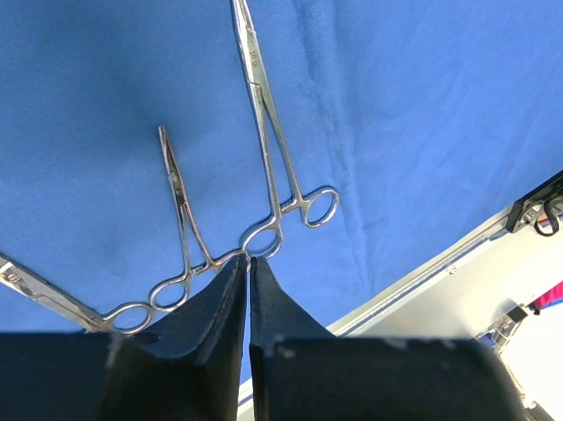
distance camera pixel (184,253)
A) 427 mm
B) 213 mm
B) 213 mm
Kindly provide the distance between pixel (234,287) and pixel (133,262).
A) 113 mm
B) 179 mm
A) 113 mm
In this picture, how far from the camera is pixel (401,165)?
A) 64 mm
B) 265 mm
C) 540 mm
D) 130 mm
B) 265 mm
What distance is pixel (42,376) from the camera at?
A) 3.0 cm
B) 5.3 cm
A) 3.0 cm
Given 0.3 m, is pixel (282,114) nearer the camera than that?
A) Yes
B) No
A) Yes
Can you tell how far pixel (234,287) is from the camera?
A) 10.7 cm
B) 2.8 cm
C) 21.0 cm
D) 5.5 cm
A) 10.7 cm
